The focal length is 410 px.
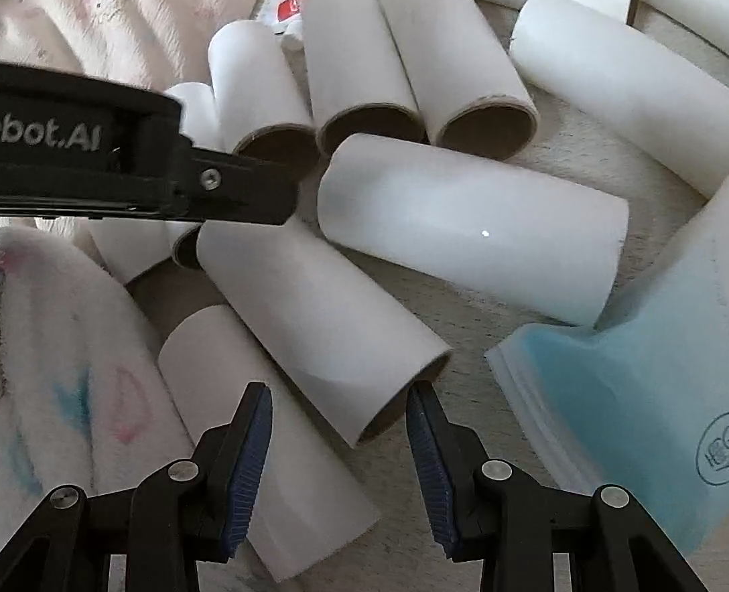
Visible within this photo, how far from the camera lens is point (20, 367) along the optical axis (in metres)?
0.097

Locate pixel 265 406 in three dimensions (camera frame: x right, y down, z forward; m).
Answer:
(-0.027, 0.030, 0.106)

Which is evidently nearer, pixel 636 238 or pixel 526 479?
pixel 526 479

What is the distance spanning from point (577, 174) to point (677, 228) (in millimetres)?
41

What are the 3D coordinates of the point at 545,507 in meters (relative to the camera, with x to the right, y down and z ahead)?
(0.035, 0.041, 0.066)

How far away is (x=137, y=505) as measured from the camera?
0.201 feet

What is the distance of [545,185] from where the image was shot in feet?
0.348

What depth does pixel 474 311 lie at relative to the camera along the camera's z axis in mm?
136

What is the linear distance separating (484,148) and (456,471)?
112 mm

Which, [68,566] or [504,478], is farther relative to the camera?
[504,478]

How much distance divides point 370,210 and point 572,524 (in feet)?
0.323

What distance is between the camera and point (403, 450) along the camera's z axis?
5.42 inches

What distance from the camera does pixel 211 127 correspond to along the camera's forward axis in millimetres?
149

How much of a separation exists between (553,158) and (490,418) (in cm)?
9.4

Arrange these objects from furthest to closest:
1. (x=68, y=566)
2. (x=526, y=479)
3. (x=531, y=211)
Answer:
1. (x=531, y=211)
2. (x=526, y=479)
3. (x=68, y=566)

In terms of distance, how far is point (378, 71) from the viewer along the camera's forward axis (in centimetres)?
13.3

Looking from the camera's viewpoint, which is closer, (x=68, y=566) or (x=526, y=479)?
(x=68, y=566)

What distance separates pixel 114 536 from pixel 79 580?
0.014m

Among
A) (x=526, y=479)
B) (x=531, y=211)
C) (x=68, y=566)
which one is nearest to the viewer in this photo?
(x=68, y=566)

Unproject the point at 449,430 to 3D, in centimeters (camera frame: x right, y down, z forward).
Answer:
(2.1, 3.3, 9.4)

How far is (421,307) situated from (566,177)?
7.1 centimetres

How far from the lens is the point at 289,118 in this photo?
0.439 ft

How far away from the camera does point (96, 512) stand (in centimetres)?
6.2
